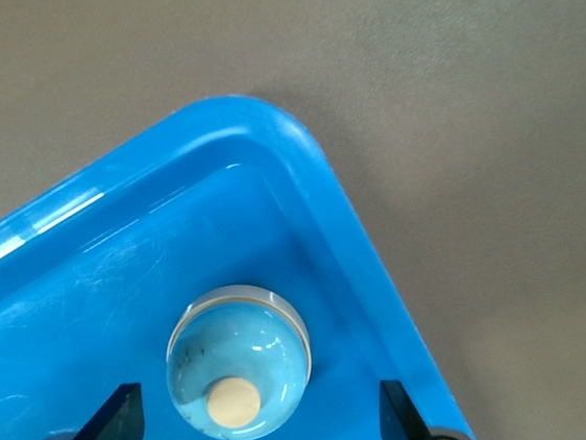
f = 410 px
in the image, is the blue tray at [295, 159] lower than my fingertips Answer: No.
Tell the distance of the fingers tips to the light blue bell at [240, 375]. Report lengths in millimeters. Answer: The straight-line distance between the gripper tips and the light blue bell at [240, 375] is 18 mm.
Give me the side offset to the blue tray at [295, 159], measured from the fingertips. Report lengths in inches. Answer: Seen from the wrist camera, the blue tray at [295, 159] is offset from the fingertips by 0.5 in to the right.
